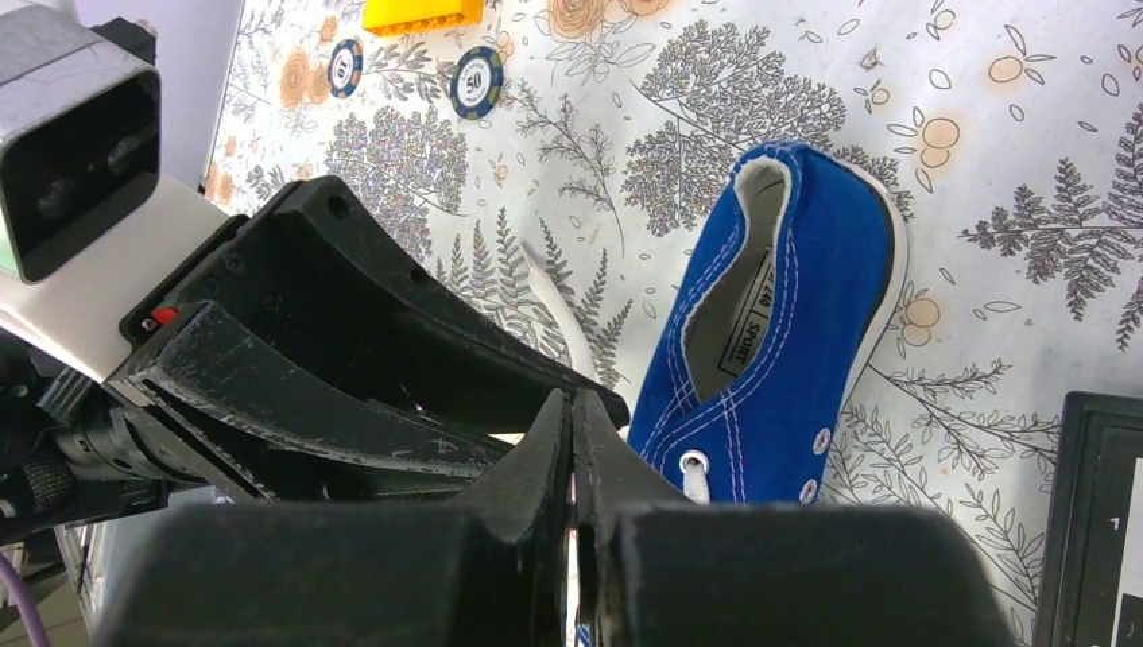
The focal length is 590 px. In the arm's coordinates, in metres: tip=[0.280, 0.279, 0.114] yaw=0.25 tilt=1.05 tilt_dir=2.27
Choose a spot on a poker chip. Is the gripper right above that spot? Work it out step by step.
Poker chip: pixel (477, 80)
Spot straight below the gripper: (669, 389)
Error right in the image ≈ -0.146 m
Error up in the image ≈ 0.160 m
Image right, in the arm's axes = (cos(yaw), sin(yaw)) = (cos(0.25), sin(0.25)) = (0.969, 0.247)
Image up, in the arm's axes = (-sin(yaw), cos(yaw)) = (-0.247, 0.969)
Move = error right × image right + error up × image up = -0.146 × (0.969, 0.247) + 0.160 × (-0.247, 0.969) = (-0.181, 0.119) m
Goal = tip + move = (0.280, 0.279) + (-0.181, 0.119) = (0.099, 0.398) m
Length of the move = √((-0.181)² + 0.119²) = 0.217 m
Lined up (within 0.02 m)? 0.217 ≥ 0.02, so no
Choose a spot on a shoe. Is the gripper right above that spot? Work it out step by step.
Shoe: pixel (791, 283)
Spot straight below the gripper: (669, 389)
Error right in the image ≈ 0.042 m
Error up in the image ≈ 0.031 m
Image right, in the arm's axes = (cos(yaw), sin(yaw)) = (cos(0.25), sin(0.25)) = (0.969, 0.247)
Image up, in the arm's axes = (-sin(yaw), cos(yaw)) = (-0.247, 0.969)
Move = error right × image right + error up × image up = 0.042 × (0.969, 0.247) + 0.031 × (-0.247, 0.969) = (0.033, 0.040) m
Goal = tip + move = (0.280, 0.279) + (0.033, 0.040) = (0.313, 0.319) m
Length of the move = √(0.033² + 0.040²) = 0.052 m
Lined up (within 0.02 m)? 0.052 ≥ 0.02, so no
